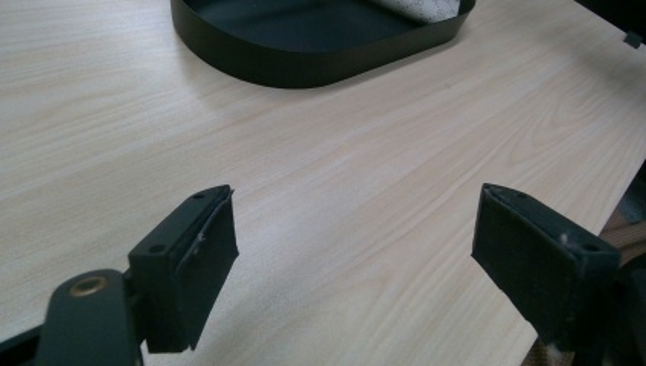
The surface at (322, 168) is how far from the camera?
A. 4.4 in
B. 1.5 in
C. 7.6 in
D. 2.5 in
C

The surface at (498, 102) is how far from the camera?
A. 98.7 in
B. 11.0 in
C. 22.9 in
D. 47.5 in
B

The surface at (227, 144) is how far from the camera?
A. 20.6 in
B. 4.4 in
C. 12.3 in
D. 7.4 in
D

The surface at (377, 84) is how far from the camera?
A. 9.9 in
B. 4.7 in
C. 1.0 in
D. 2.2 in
A

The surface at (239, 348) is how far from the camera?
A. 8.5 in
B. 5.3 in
B

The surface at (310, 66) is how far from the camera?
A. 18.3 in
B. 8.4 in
B

